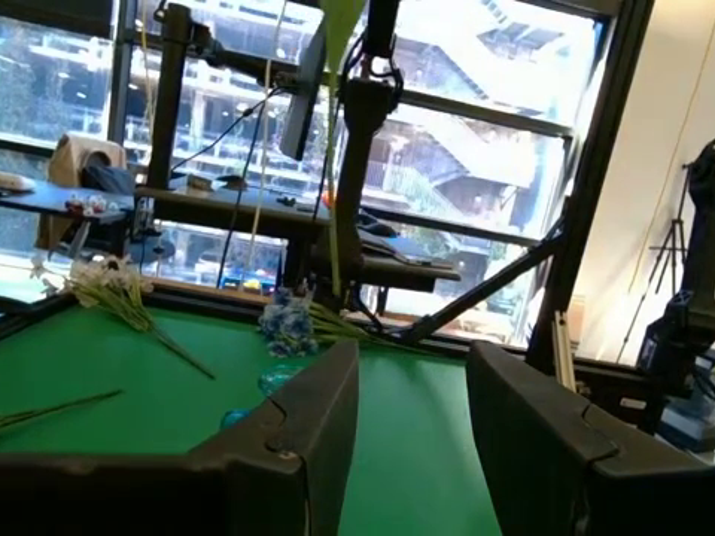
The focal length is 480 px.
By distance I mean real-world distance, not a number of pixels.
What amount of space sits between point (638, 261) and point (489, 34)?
72.42 inches

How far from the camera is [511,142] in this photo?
3463 mm

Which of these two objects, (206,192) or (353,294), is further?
(206,192)

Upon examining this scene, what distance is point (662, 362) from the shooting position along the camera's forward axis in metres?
0.832

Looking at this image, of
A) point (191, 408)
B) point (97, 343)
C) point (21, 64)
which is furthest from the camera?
point (21, 64)

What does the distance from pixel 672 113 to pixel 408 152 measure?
171.5 cm

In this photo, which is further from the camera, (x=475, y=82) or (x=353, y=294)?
(x=475, y=82)

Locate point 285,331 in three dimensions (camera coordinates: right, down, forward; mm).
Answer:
(-102, 90, 687)

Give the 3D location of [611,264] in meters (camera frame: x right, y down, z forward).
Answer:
(1.741, -0.025, 3.239)

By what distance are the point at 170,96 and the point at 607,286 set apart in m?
3.101

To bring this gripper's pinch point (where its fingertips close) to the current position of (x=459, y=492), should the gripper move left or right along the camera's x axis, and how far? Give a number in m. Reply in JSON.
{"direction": "right", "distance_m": 0.081}

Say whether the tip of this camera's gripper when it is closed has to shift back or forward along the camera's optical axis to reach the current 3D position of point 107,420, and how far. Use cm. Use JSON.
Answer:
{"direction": "forward", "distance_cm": 34.0}

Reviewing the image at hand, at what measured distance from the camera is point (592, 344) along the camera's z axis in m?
3.316

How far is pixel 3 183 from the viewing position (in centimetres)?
230.4

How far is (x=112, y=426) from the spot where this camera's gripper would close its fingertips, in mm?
425

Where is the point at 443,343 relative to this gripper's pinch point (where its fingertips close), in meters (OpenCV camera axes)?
(0.133, 0.108, 0.707)

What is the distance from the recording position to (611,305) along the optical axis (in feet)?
10.756

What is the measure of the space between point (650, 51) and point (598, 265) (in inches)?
54.66

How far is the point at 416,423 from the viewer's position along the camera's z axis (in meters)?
0.555

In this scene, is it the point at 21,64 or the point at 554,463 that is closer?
the point at 554,463

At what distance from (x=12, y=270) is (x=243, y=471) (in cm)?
356.0

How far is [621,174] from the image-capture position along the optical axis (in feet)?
10.242

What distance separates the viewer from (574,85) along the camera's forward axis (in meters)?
3.328

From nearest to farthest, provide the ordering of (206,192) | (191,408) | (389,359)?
(191,408) < (389,359) < (206,192)

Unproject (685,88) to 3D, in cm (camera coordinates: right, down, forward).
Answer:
(208.8, -114.1, 298.5)

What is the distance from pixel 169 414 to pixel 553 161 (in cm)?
354.3

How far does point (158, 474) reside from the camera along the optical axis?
0.115 ft
